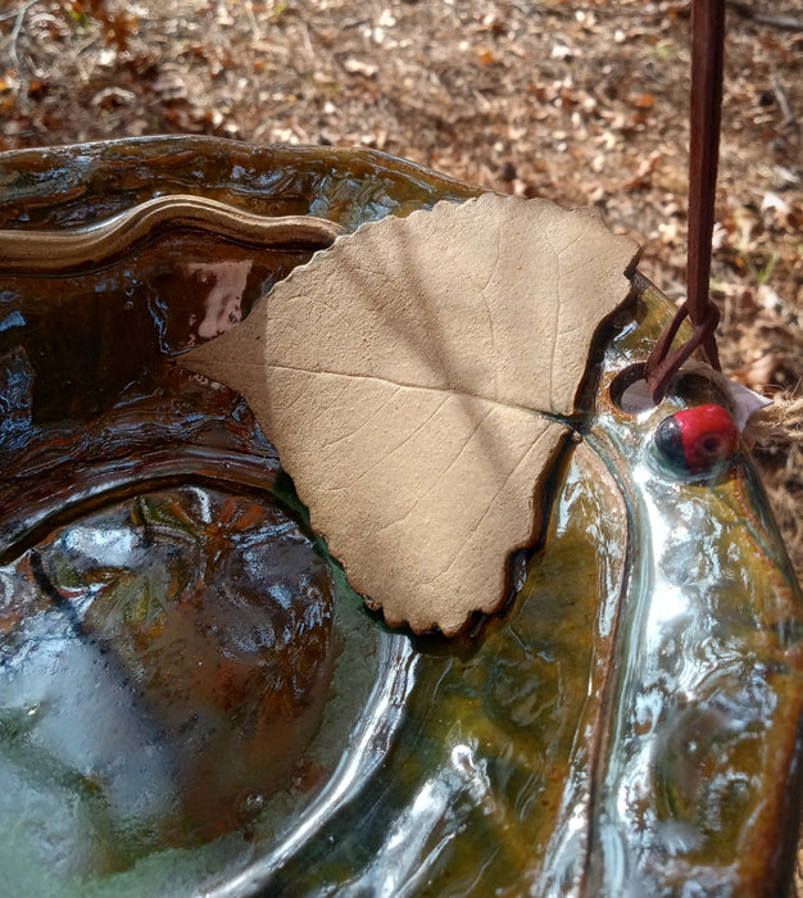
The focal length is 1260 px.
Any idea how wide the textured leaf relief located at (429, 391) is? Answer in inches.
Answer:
2.7 inches
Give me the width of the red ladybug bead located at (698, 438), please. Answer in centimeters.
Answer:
1.0 centimeters
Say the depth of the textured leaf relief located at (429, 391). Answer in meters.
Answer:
0.203 meters
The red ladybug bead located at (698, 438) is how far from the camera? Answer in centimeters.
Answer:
18.9 centimeters
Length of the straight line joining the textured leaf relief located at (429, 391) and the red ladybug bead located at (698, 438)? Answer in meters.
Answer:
0.043 meters
